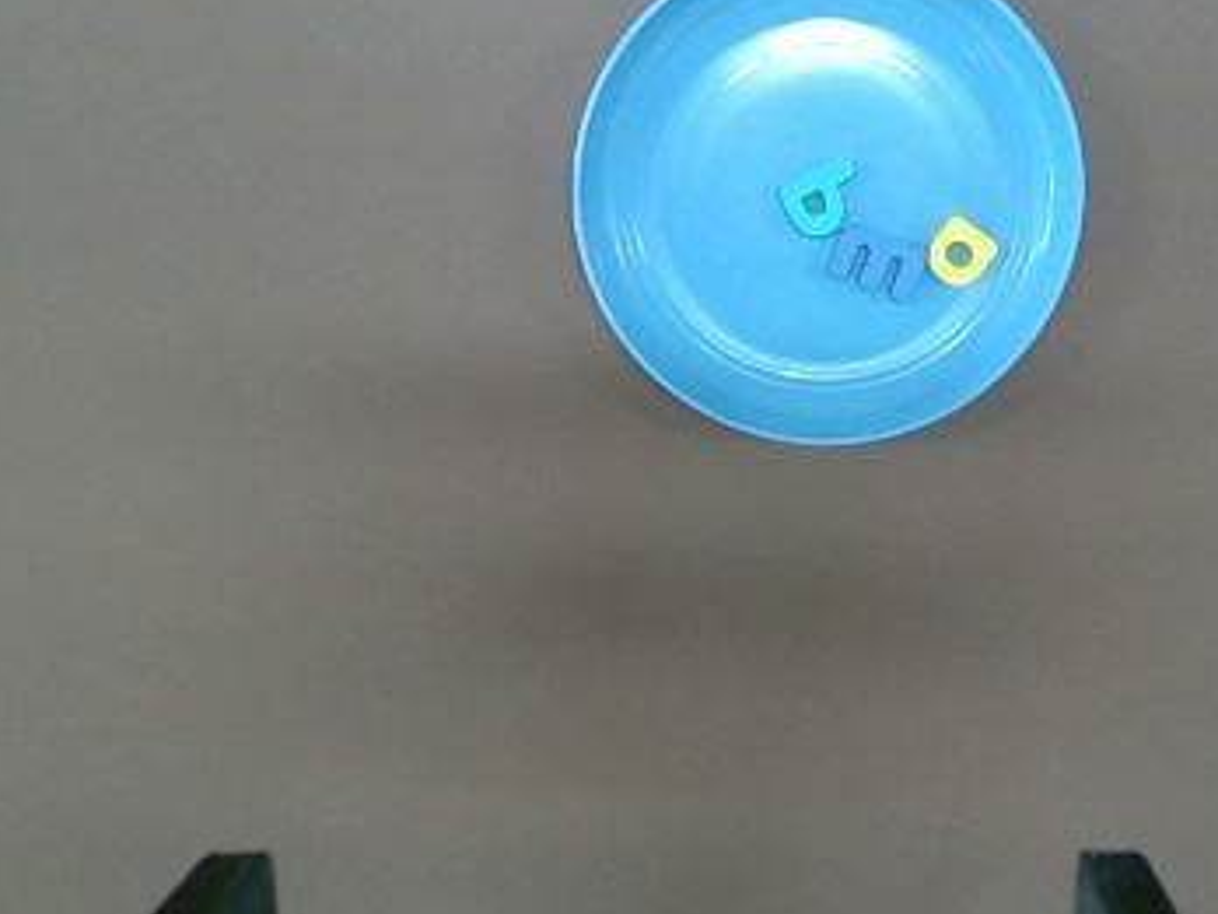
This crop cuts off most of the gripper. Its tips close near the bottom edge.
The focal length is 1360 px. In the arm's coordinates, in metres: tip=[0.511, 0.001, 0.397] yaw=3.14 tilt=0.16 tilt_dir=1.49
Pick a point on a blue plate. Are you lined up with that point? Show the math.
Blue plate: pixel (831, 152)
Going straight down, the gripper lands at: (752, 280)
Error right in the image ≈ 0.032 m
Error up in the image ≈ 0.050 m
Image right, in the arm's axes = (cos(yaw), sin(yaw)) = (cos(3.14), sin(3.14)) = (-1.000, 0.002)
Image up, in the arm's axes = (-sin(yaw), cos(yaw)) = (-0.002, -1.000)
Move = error right × image right + error up × image up = 0.032 × (-1.000, 0.002) + 0.050 × (-0.002, -1.000) = (-0.032, -0.050) m
New position = tip + move = (0.511, 0.001) + (-0.032, -0.050) = (0.479, -0.049) m
Length of the move = √((-0.032)² + (-0.050)²) = 0.059 m
Lined up (within 0.02 m)? 0.059 ≥ 0.02, so no
